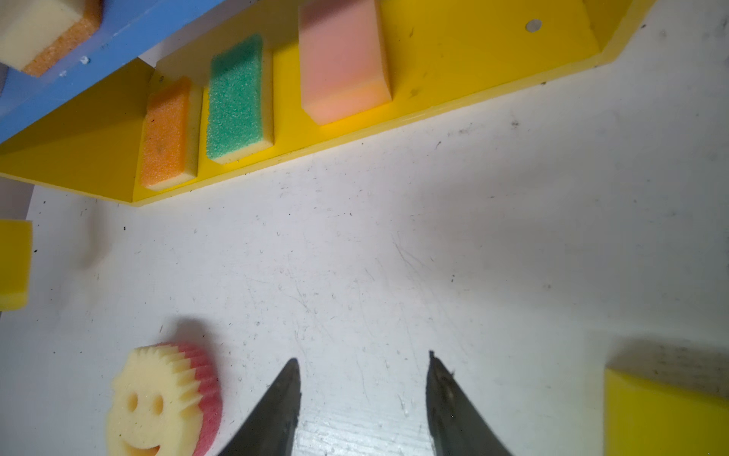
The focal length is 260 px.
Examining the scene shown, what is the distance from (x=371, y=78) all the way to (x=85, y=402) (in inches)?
18.72

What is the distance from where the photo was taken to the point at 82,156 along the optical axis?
292mm

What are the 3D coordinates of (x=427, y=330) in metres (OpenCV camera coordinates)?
(0.045, 0.071, 0.182)

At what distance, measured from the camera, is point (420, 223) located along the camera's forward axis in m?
0.20

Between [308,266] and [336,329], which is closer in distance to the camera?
[336,329]

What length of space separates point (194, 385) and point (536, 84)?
1.155 feet

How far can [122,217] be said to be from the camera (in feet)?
1.16

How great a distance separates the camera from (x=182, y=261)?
29.2cm

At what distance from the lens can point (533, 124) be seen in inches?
7.13

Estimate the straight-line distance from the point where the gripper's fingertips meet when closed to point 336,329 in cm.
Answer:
11.9

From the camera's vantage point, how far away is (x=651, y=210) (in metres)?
0.15

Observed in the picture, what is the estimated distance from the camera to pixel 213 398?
0.23m

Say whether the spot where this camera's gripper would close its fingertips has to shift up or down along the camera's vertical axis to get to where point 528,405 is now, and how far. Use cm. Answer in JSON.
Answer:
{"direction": "down", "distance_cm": 5.1}

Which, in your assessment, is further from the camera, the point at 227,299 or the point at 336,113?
the point at 227,299

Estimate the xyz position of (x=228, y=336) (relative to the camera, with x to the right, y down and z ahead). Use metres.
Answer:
(-0.131, 0.102, 0.248)

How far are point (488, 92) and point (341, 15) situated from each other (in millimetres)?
131

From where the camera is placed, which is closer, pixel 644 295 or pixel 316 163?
pixel 644 295

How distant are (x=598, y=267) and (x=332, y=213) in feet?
0.62

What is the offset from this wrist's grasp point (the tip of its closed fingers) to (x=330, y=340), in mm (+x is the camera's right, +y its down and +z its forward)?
(-25, 38, 113)

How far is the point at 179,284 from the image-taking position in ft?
0.94

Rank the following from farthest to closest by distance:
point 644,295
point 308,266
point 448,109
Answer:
point 308,266 > point 448,109 > point 644,295

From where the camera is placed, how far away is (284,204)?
0.25m

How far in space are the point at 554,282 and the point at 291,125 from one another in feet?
0.80

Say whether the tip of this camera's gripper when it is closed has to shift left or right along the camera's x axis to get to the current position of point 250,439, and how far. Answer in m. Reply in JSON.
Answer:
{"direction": "left", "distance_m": 0.026}

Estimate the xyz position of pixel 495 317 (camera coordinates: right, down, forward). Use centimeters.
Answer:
(8.7, 5.8, 16.8)

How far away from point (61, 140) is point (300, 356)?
34.1 cm

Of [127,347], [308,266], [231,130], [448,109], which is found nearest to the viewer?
[448,109]
